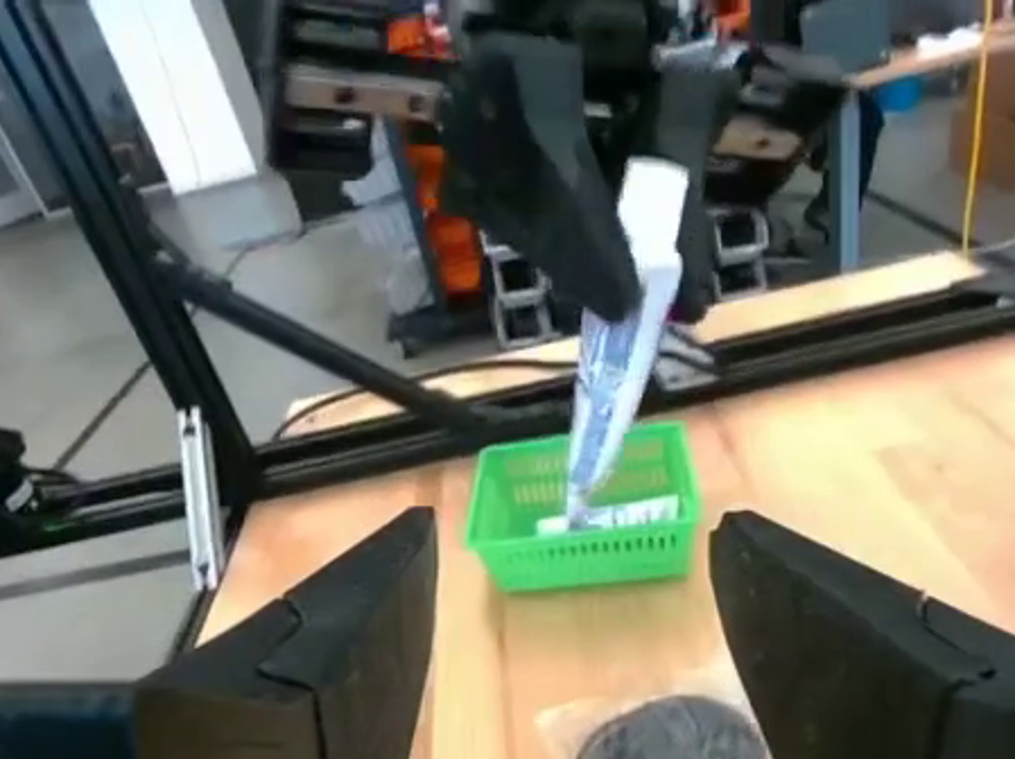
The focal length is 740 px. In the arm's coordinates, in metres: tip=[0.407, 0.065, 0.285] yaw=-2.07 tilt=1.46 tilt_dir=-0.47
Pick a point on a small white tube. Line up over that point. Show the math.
Small white tube: pixel (616, 339)
Where the gripper would land: below the picture
Offset right in the picture ≈ 0.017 m
Offset up in the picture ≈ 0.087 m
Picture right, in the arm's axes = (cos(yaw), sin(yaw)) = (cos(-2.07), sin(-2.07)) = (-0.479, -0.878)
Picture up, in the arm's axes = (-sin(yaw), cos(yaw)) = (0.878, -0.479)
Move = offset right × picture right + offset up × picture up = 0.017 × (-0.479, -0.878) + 0.087 × (0.878, -0.479) = (0.068, -0.057) m
Target = tip + move = (0.407, 0.065) + (0.068, -0.057) = (0.475, 0.008) m
Length of the move = √(0.068² + (-0.057)²) = 0.089 m
Already lined up (within 0.02 m)? 0.089 ≥ 0.02, so no
